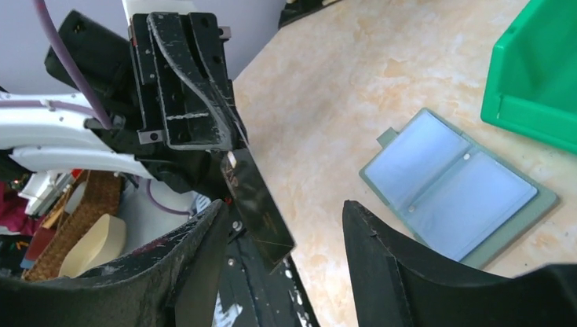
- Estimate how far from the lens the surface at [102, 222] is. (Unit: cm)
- Close to 73.3 cm.
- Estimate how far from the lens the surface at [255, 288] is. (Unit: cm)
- Close to 41.8 cm.
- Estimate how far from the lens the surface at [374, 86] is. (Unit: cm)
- Close to 43.9 cm.
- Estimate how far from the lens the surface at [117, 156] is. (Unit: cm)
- Close to 43.7 cm.
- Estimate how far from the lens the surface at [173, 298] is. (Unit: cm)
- Close to 8.1 cm.
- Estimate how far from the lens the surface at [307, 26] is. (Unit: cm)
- Close to 61.7 cm.
